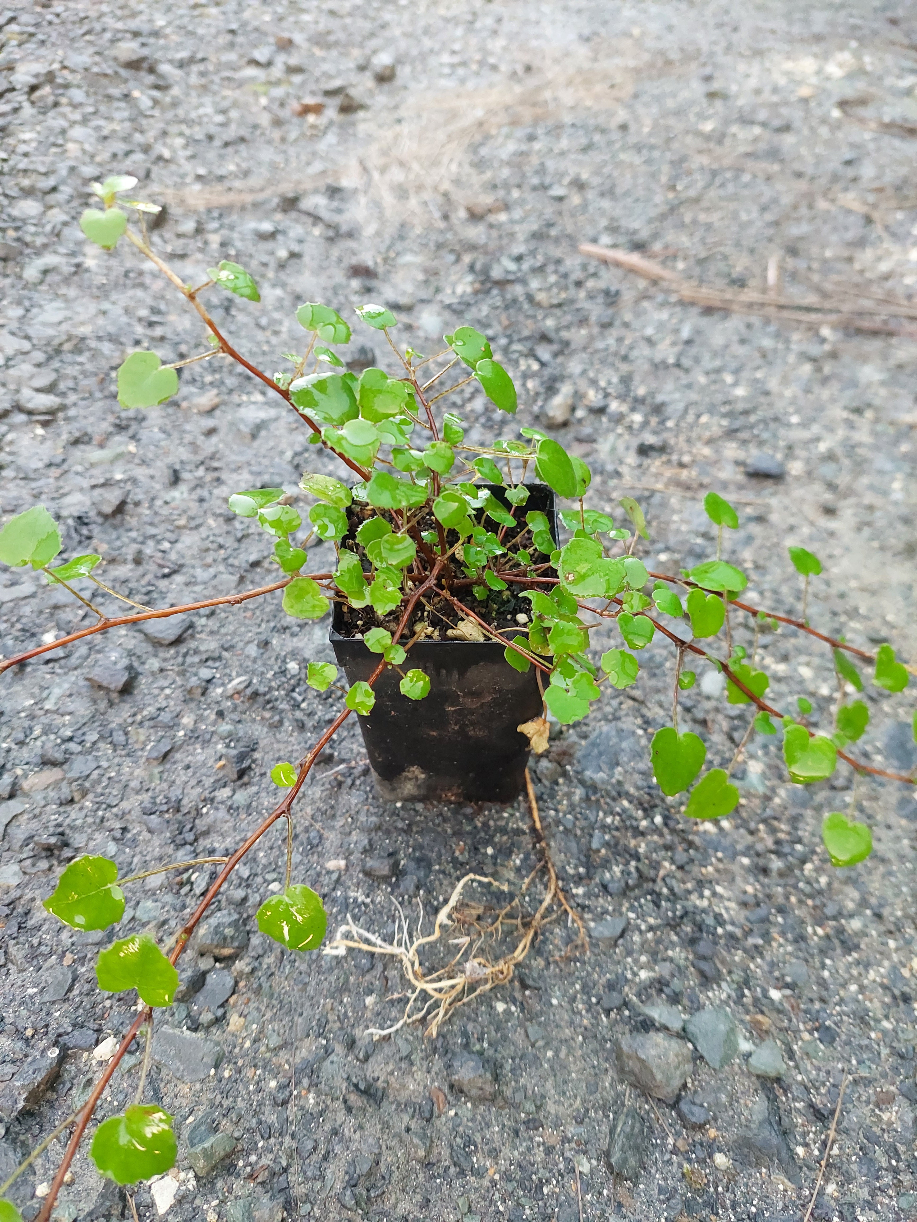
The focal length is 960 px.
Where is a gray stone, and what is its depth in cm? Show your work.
Pixel: (654, 1063)
Endpoints: (615, 1045), (686, 1078)
Span in pixels = √((686 − 615)² + (1078 − 1045)²) = 78 px
Actual span ≈ 2.7 cm
Depth = focal length × actual span ÷ span in pixels = 960 × 2.7 ÷ 78 = 33.2 cm
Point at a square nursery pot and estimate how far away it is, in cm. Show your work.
Pixel: (449, 714)
Endpoints: (417, 799), (530, 484)
Span in pixels = √((530 − 417)² + (799 − 484)²) = 335 px
Actual span ≈ 12.0 cm
Depth = focal length × actual span ÷ span in pixels = 960 × 12.0 ÷ 335 = 34.4 cm
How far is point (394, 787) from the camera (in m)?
0.380
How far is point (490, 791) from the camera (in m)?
0.382
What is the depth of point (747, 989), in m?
0.354
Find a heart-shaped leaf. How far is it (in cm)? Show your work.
Pixel: (134, 1144)
Endpoints: (95, 1165), (171, 1126)
Span in pixels = √((171 − 95)² + (1165 − 1126)²) = 85 px
Actual span ≈ 2.0 cm
Depth = focal length × actual span ÷ span in pixels = 960 × 2.0 ÷ 85 = 22.6 cm
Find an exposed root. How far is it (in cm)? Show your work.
Pixel: (470, 945)
Endpoints: (367, 1030), (558, 884)
Span in pixels = √((558 − 367)² + (1030 − 884)²) = 240 px
Actual span ≈ 8.8 cm
Depth = focal length × actual span ÷ span in pixels = 960 × 8.8 ÷ 240 = 35.2 cm
